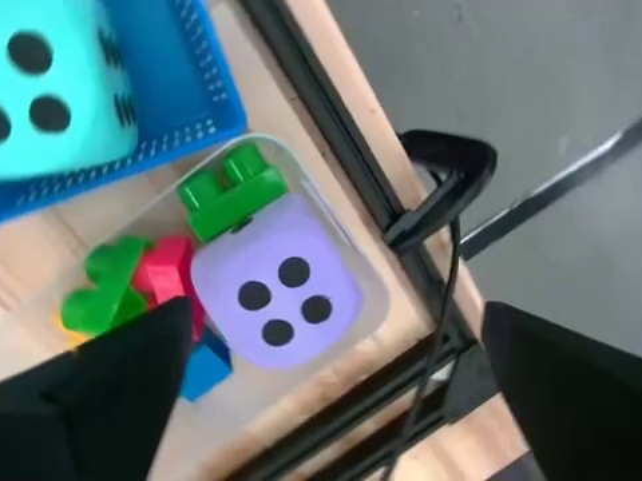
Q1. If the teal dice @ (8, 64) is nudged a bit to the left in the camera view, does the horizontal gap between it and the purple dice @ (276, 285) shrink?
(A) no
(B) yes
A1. A

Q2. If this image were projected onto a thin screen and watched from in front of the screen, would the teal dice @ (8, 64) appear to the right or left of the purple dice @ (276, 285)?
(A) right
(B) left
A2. B

